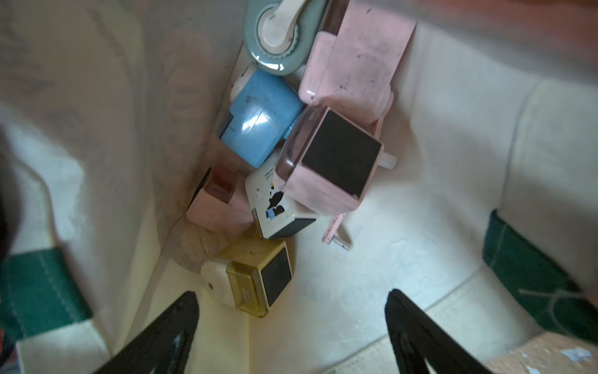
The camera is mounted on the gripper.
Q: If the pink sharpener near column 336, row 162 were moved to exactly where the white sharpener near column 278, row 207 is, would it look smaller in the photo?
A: yes
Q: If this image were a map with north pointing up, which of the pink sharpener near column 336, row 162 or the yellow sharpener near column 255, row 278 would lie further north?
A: the pink sharpener
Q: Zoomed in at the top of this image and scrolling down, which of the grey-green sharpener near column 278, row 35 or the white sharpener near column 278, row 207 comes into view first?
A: the grey-green sharpener
